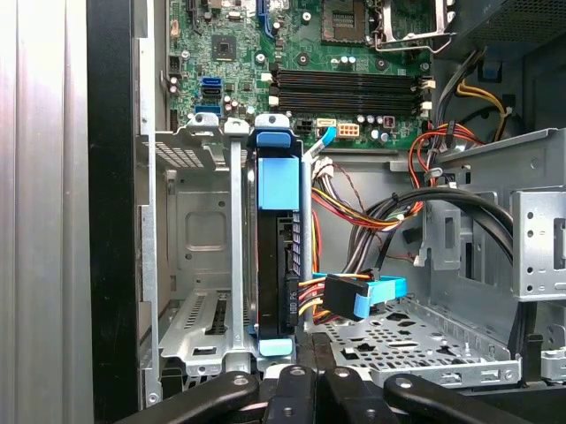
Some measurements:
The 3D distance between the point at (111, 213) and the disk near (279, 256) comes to 8 cm.
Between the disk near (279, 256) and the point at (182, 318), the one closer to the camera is the disk near (279, 256).
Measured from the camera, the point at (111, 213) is 15 cm away.
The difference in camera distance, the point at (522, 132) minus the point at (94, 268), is 20 cm.
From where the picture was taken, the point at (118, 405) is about 15 cm away.
